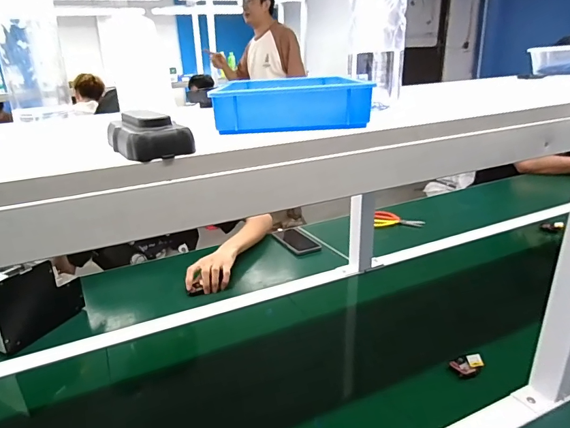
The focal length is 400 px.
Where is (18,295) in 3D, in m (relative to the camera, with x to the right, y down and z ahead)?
(-0.483, 0.147, 0.673)

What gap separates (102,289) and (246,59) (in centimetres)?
201.7

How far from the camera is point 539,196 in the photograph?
140.0 cm

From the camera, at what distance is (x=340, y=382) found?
1044mm

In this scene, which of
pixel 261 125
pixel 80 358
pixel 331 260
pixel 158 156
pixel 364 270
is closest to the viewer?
pixel 158 156

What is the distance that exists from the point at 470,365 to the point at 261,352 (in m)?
0.533

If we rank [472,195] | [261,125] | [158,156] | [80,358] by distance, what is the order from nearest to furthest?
1. [158,156]
2. [261,125]
3. [80,358]
4. [472,195]

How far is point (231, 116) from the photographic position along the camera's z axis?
1.151ft

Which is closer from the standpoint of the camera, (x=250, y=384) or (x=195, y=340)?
(x=250, y=384)

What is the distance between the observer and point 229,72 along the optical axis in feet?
8.504

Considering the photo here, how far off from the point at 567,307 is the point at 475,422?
0.198m

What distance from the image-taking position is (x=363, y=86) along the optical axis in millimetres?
348

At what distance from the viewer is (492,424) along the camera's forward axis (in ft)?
1.835

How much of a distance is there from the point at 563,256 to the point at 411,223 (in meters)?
0.666

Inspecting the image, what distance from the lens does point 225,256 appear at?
0.931 meters

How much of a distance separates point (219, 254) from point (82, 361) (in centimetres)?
37.2

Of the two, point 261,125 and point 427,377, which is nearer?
point 261,125

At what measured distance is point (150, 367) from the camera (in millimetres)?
1007

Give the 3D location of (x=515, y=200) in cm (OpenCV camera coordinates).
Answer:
(78.1, -4.6, 143.2)

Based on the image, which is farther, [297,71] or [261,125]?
[297,71]

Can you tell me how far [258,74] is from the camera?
2442 mm

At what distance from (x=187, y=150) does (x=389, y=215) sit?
1042 millimetres

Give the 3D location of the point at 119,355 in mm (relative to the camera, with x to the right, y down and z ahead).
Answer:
(-409, 347, 935)
